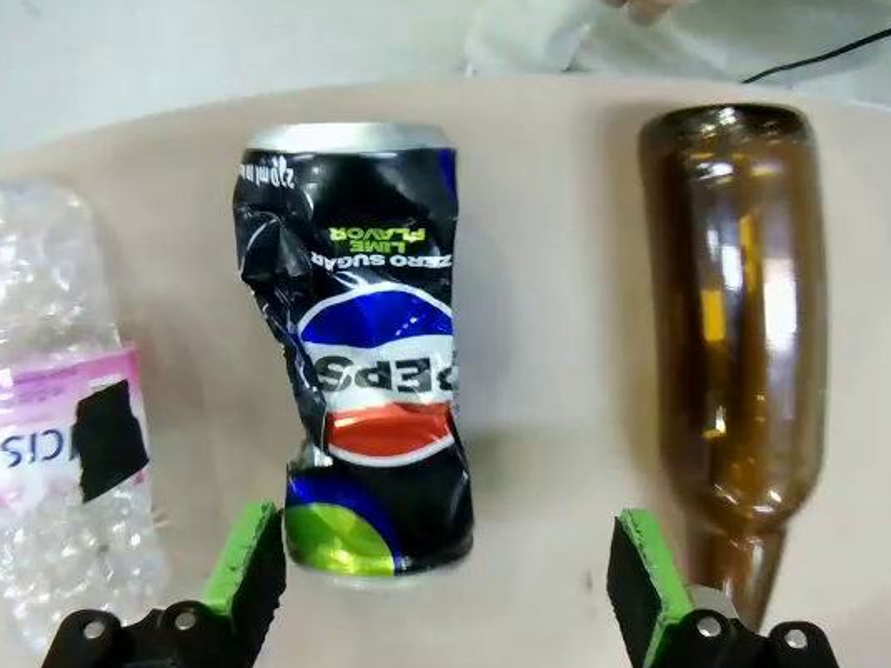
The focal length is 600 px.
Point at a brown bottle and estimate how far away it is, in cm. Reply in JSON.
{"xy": [731, 320], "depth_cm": 13.8}
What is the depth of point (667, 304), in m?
0.154
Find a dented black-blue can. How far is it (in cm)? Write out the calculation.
Pixel: (365, 403)
Edge pixels: (341, 123), (364, 579)
Size in the image = sqrt((364 - 341)**2 + (579 - 123)**2) = 457 px
Physical size ~ 10.2 cm
Distance from the camera = focal length * physical size / size in the image = 600 * 10.2 / 457 = 13.4 cm
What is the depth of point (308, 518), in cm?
13.5
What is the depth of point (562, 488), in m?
0.188
